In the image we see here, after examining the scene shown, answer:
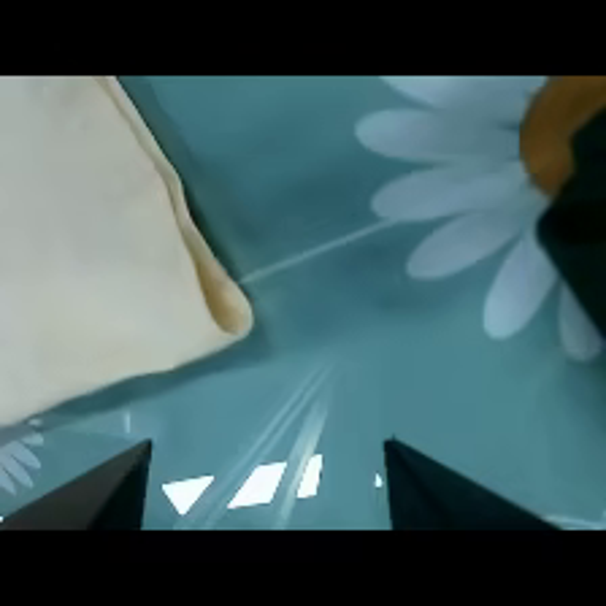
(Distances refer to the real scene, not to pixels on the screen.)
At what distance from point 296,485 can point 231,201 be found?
0.121 meters

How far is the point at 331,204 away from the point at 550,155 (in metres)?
0.061

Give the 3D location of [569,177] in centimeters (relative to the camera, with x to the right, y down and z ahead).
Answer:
(7.6, -4.0, 15.4)

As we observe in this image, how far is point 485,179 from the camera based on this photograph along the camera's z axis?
0.552 feet

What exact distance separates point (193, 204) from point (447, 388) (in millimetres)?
105

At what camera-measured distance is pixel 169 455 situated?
11.13 inches

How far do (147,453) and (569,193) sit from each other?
0.136 m

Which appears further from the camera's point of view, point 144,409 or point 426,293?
point 144,409

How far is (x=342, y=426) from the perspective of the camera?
0.230m

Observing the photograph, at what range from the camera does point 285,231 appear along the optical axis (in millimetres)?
200

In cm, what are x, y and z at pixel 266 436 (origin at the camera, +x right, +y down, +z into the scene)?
(0.1, 4.1, 25.0)

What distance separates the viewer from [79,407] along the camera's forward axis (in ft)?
0.961

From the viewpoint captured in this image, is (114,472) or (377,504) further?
(377,504)

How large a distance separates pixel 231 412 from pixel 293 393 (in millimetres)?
33

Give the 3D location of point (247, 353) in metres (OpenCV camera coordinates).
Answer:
(-0.006, 0.006, 0.233)

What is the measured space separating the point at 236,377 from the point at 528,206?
122mm

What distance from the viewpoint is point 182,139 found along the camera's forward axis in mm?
200

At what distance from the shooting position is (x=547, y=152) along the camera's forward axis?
0.503 feet

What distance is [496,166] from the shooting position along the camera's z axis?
163 millimetres

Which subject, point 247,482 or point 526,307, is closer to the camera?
point 526,307

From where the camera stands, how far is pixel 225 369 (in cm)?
24.1
